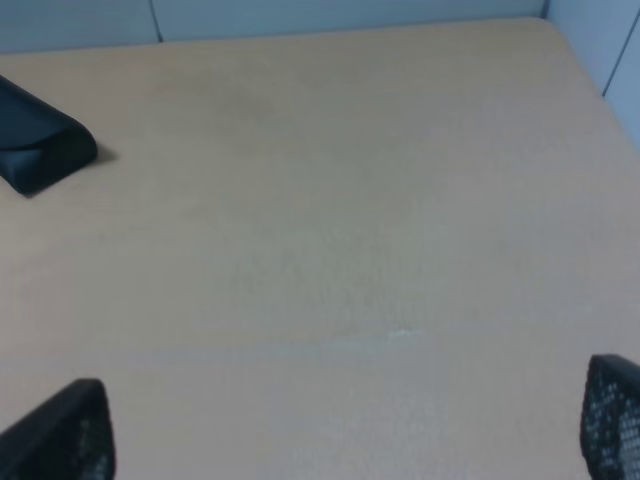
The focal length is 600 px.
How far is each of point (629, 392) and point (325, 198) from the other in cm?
40.6

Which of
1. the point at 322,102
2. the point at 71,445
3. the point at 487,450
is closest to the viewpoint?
the point at 71,445

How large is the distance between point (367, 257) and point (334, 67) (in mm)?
263

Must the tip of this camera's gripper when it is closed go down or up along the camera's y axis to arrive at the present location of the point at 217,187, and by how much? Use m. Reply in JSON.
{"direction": "up", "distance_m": 0.079}

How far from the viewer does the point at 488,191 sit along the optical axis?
50.3 centimetres

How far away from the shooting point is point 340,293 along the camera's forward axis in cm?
43.7

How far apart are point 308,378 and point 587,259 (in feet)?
0.75

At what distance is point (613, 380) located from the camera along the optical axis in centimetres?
11.0

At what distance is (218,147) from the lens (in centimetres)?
55.1

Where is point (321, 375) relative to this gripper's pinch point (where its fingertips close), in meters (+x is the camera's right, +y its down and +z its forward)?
(-0.002, 0.055, 0.274)

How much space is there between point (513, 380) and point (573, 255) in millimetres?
123

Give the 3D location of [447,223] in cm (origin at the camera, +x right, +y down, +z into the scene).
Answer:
(10.3, -1.6, 48.0)

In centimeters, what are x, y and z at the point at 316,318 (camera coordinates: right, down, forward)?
(-0.1, 5.2, 42.3)

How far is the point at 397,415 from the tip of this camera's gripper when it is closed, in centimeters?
26.9

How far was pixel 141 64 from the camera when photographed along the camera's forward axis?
2.120ft

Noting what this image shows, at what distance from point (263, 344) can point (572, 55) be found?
463 millimetres

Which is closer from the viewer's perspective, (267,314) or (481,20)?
(267,314)

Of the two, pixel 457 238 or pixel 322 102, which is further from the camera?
pixel 322 102

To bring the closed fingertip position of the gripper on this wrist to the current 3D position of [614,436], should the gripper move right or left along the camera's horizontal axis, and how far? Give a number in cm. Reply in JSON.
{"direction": "right", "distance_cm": 5.0}

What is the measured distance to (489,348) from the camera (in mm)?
404

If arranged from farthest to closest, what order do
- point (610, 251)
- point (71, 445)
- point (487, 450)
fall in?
1. point (610, 251)
2. point (487, 450)
3. point (71, 445)

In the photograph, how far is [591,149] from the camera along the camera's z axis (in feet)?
1.76

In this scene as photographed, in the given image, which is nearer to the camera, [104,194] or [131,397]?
[131,397]

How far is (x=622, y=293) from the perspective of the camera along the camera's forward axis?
1.414ft

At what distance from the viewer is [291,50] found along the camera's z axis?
658mm

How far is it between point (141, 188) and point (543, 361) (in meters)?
0.34

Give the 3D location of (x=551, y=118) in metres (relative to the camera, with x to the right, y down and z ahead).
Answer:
(0.218, -0.117, 0.567)
